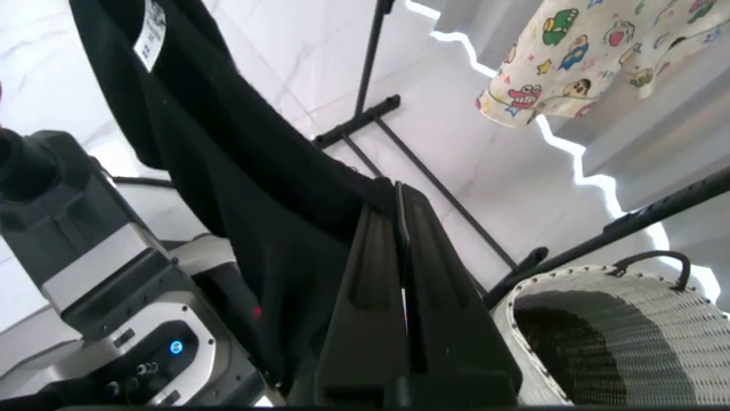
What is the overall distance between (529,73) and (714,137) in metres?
0.84

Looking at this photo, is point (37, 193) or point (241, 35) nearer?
point (37, 193)

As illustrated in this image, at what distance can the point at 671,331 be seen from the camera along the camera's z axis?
2.552ft

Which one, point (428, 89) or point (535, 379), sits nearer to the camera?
point (535, 379)

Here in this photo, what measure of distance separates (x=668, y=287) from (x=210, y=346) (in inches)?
32.35

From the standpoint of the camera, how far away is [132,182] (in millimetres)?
1059

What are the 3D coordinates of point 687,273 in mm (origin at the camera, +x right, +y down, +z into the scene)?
(595, 127, 671)

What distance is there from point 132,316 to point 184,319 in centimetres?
7.0

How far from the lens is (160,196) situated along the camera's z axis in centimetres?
105.8

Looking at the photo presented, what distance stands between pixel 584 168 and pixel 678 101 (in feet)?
1.17

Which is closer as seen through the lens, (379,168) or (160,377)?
(160,377)

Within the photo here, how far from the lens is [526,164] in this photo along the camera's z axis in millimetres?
1314

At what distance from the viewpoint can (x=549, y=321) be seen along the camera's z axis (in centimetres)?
99.0

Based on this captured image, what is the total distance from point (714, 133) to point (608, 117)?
0.28m

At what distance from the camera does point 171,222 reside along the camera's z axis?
1.03 m

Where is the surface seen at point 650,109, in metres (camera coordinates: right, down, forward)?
(0.840, -0.277, 1.068)

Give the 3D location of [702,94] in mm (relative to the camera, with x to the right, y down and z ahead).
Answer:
(888, -288, 959)

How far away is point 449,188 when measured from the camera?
123.0cm

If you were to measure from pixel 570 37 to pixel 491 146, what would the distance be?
33.77 inches

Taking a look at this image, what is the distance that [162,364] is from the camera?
0.50 meters

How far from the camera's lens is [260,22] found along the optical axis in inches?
55.55

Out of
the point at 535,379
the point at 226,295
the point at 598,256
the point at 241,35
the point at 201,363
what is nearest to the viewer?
the point at 201,363

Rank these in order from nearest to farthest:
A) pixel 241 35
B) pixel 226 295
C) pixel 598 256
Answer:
pixel 226 295, pixel 598 256, pixel 241 35
